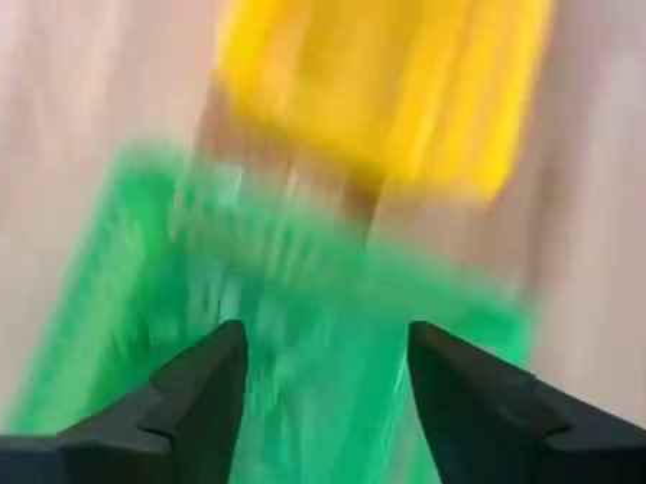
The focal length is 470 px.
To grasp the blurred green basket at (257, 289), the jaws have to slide left.
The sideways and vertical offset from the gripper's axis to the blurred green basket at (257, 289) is 0.025 m to the left and 0.025 m down.
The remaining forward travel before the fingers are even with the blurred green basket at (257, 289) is 0.091 m.
